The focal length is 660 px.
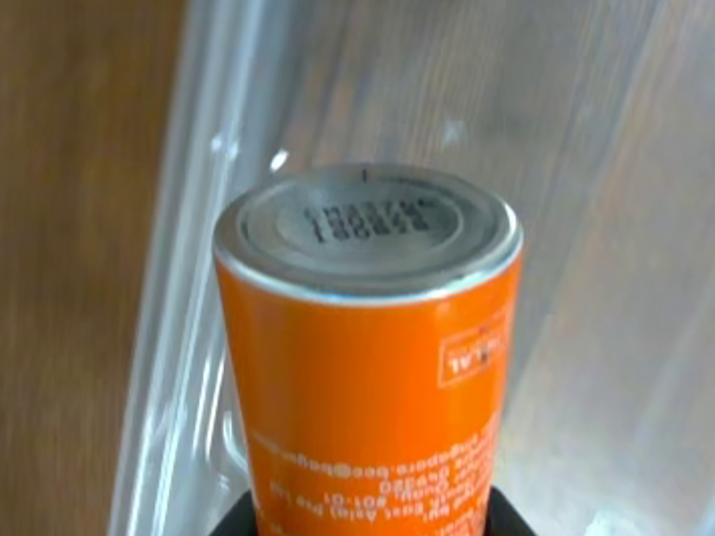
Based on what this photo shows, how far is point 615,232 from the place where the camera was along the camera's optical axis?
227 millimetres

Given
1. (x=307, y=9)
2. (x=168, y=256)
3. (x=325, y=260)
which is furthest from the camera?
(x=168, y=256)

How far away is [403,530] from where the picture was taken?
0.064 metres

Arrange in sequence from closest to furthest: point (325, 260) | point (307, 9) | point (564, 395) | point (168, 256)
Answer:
point (325, 260) < point (307, 9) < point (168, 256) < point (564, 395)

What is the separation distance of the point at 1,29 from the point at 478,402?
0.201 meters

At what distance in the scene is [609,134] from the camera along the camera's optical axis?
217 millimetres

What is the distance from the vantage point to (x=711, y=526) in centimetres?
26.8

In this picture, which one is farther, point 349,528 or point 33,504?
point 33,504

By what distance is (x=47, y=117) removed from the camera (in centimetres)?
20.8

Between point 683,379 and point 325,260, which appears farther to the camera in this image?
point 683,379

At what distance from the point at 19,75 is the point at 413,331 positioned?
19.6 centimetres

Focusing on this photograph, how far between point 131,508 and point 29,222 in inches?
4.54

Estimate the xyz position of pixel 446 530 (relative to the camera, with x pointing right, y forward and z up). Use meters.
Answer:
(0.009, 0.066, -0.027)

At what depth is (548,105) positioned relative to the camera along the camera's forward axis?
21.3 centimetres

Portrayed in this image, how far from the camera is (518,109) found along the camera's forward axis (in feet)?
0.700

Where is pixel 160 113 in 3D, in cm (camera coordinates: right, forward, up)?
(-6.2, 20.9, 4.8)

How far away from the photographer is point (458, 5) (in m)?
0.203

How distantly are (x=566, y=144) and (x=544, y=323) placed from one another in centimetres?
6.4

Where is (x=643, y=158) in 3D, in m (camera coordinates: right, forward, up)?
(0.097, 0.220, 0.037)

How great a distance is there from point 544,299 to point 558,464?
71 mm

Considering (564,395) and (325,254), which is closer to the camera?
(325,254)

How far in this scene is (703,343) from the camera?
0.794ft
